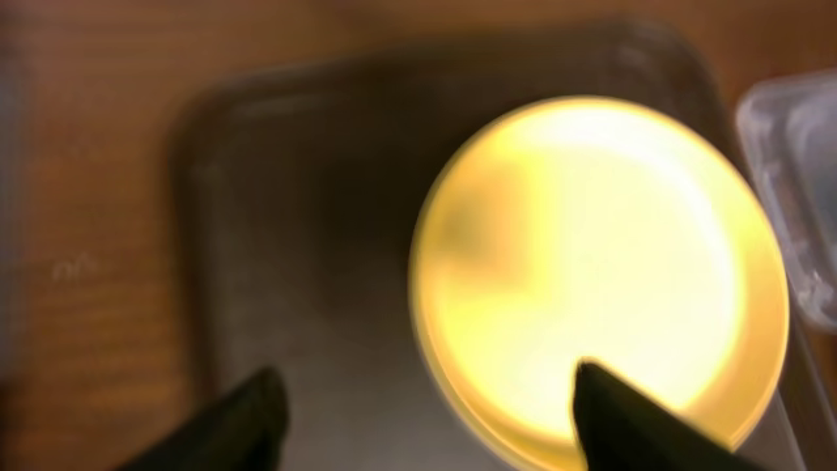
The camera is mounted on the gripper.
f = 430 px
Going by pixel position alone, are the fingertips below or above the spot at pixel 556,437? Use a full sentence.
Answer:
In the picture, the fingertips are above the spot at pixel 556,437.
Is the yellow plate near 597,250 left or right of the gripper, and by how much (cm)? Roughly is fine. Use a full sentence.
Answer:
The lateral move that lines the hand up with the yellow plate near 597,250 is 9 cm right.
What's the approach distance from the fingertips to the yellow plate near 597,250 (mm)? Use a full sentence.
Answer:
Along the tool axis, the yellow plate near 597,250 sits beyond the tool tip by 130 mm.
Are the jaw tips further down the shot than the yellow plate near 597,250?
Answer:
Yes.
